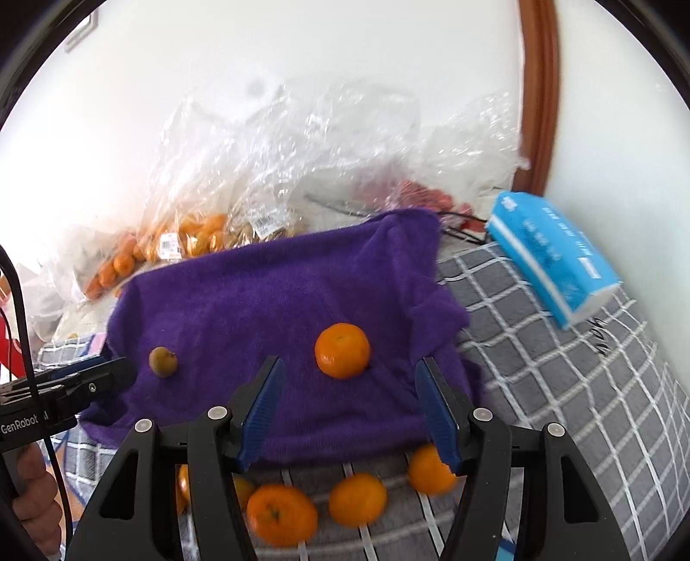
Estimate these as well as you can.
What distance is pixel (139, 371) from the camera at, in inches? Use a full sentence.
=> From the viewpoint of this photo, pixel (139, 371) is 7.9 in away.
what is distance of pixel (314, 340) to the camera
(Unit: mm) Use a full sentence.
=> The range from the camera to pixel (314, 340) is 215 mm.
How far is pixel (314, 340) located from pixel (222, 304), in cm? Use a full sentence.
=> The segment joining pixel (314, 340) and pixel (222, 304) has a length of 11.6 cm.
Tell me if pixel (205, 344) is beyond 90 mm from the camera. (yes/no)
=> yes
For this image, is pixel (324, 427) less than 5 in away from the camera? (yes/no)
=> no
